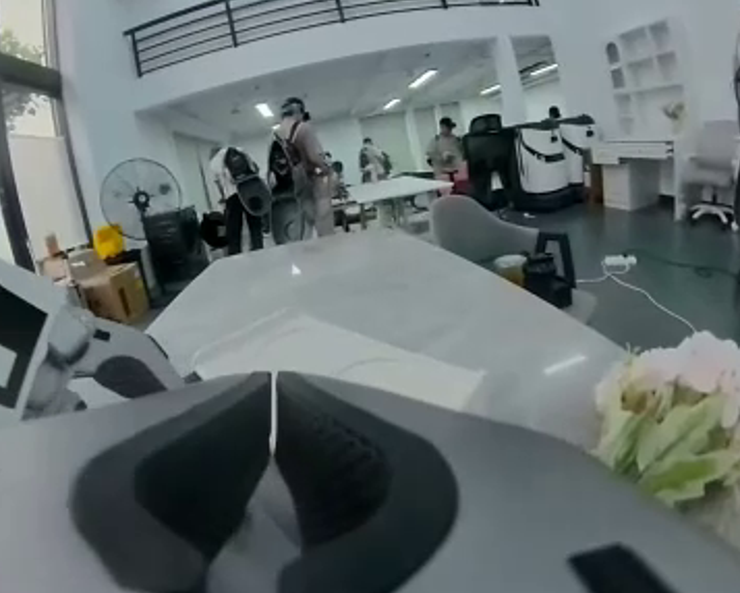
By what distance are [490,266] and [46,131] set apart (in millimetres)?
4033

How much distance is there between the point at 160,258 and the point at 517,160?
4.553m

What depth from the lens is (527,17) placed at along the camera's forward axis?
3376 millimetres

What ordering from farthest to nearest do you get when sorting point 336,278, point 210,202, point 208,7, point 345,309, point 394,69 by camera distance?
point 210,202 → point 394,69 → point 208,7 → point 336,278 → point 345,309

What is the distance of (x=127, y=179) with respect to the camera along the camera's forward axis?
2.196 metres

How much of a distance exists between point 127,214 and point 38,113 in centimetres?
156.5

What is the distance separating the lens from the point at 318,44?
3.120 meters

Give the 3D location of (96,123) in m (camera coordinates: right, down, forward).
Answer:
(-2.962, -1.810, 2.195)

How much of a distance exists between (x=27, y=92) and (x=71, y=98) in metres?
0.503

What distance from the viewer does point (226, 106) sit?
413.9 cm

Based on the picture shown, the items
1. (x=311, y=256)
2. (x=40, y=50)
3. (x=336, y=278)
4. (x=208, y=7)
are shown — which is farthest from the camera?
(x=208, y=7)

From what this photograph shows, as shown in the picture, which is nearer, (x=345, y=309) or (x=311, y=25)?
(x=345, y=309)

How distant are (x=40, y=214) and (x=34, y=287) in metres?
3.384

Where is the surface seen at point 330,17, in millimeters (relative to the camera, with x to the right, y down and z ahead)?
(-288, -3606, 3082)

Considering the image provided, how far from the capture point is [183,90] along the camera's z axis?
298.6 cm

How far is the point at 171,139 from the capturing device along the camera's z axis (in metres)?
4.012

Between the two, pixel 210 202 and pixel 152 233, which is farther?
pixel 210 202

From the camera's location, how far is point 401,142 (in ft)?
26.349

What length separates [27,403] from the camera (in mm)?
128

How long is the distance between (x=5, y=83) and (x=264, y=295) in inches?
135.33

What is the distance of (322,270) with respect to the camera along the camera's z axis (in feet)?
2.683

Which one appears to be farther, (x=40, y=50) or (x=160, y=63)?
(x=160, y=63)

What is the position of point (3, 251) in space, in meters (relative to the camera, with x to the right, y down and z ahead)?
(-2.938, -0.152, 1.442)
